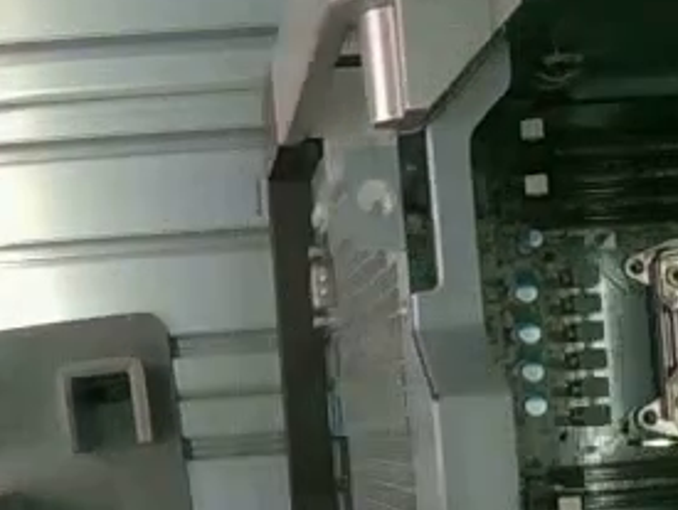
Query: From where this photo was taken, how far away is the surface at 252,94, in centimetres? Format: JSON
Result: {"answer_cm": 39.1}
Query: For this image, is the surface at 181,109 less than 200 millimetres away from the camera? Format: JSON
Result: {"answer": false}
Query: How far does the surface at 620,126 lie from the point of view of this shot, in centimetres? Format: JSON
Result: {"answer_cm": 39.0}
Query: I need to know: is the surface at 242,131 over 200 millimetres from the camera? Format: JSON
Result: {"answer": true}
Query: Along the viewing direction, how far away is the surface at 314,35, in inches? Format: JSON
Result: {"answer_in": 9.8}
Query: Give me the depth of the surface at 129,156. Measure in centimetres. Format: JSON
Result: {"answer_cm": 38.0}
